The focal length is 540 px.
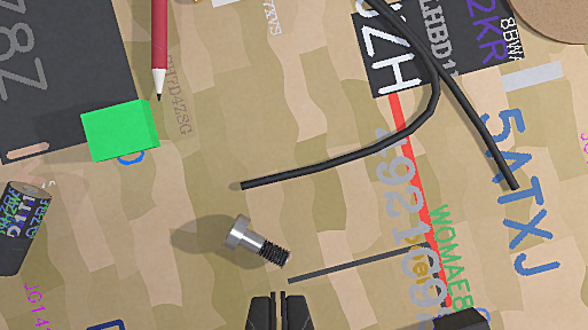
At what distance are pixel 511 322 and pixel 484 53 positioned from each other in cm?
16.6

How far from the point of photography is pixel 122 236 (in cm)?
33.5

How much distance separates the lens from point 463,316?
330mm

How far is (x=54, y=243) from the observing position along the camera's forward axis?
0.334 meters

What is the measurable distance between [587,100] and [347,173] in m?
0.152

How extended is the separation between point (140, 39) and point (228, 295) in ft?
0.544

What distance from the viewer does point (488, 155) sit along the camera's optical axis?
336 millimetres

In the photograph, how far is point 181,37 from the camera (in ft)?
1.078

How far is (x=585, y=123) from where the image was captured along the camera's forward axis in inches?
13.22

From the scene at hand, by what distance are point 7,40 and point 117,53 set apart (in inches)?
2.66

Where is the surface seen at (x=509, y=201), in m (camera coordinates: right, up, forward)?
(0.132, -0.022, 0.338)

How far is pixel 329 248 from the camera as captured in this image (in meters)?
0.338

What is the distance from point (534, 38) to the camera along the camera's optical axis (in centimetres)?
33.2

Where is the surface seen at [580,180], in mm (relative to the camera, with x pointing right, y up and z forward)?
(175, -9, 338)

